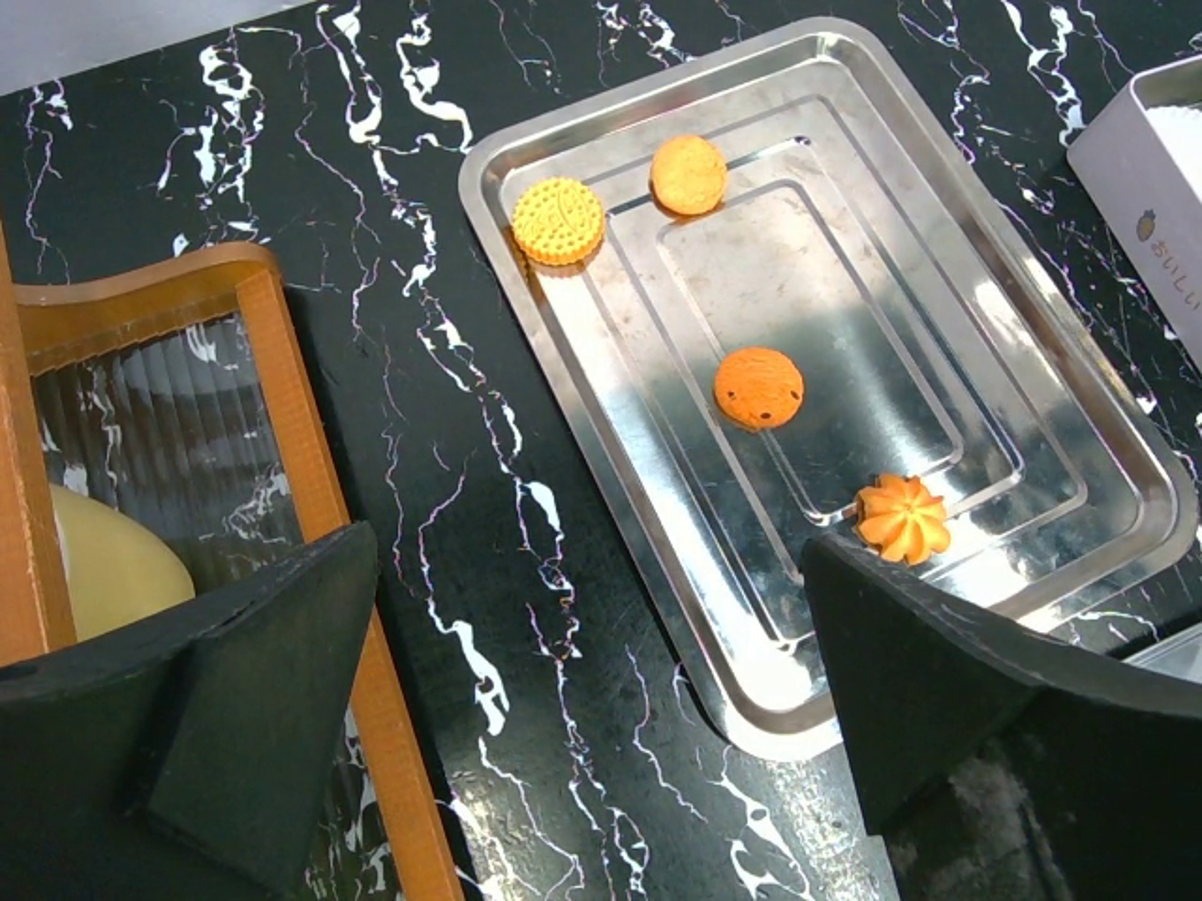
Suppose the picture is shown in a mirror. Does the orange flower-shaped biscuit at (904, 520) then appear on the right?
No
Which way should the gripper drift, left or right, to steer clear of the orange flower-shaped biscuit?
Left
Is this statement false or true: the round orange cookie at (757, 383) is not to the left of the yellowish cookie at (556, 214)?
True
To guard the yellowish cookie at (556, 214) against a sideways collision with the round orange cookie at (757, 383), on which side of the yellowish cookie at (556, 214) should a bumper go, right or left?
Right
